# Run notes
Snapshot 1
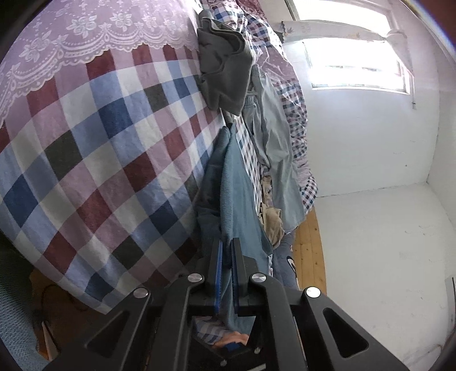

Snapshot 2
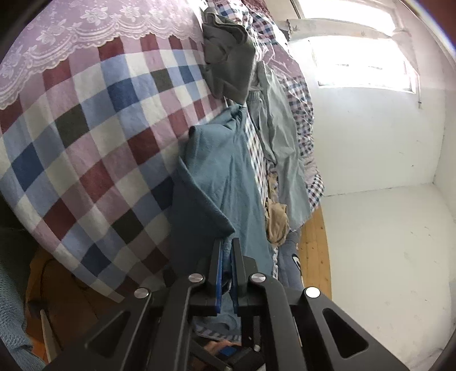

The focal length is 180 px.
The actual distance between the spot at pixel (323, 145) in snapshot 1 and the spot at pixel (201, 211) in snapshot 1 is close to 161 centimetres.
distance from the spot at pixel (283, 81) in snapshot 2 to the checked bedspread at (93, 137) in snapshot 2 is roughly 94 centimetres
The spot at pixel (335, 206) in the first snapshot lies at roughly 159 centimetres from the camera.
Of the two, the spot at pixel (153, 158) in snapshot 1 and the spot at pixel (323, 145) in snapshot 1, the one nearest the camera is the spot at pixel (153, 158) in snapshot 1.
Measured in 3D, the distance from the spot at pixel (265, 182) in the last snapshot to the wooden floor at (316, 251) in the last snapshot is 94 centimetres.
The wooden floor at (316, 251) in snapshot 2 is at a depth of 127 centimetres.
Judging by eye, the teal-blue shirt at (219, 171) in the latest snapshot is 21 centimetres from the camera.
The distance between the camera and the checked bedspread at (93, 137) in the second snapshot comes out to 10 centimetres.
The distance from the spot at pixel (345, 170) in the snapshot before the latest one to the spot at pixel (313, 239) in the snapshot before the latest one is 81 centimetres.
